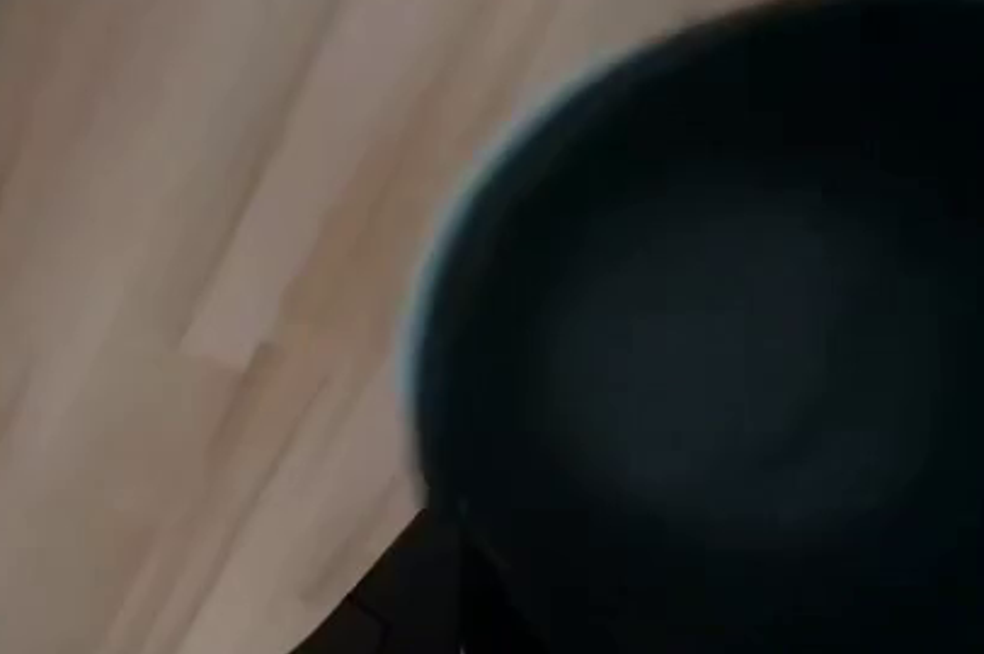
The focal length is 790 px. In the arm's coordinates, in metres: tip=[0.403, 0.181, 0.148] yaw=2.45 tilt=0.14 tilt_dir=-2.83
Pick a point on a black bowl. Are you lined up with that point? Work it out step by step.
Black bowl: at (796, 388)
Going straight down, the gripper lands at: (399, 364)
Offset right in the picture ≈ 0.084 m
Offset up in the picture ≈ 0.007 m (measured parallel to the ground, though from here the point appears below the landing spot)
Picture right, in the arm's axes = (cos(yaw), sin(yaw)) = (cos(2.45), sin(2.45)) = (-0.770, 0.638)
Picture up, in the arm's axes = (-sin(yaw), cos(yaw)) = (-0.638, -0.770)
Move = offset right × picture right + offset up × picture up = 0.084 × (-0.770, 0.638) + 0.007 × (-0.638, -0.770) = (-0.069, 0.048) m
Goal = tip + move = (0.403, 0.181) + (-0.069, 0.048) = (0.334, 0.229) m
Length of the move = √((-0.069)² + 0.048²) = 0.084 m
Lined up (within 0.02 m)? 0.084 ≥ 0.02, so no
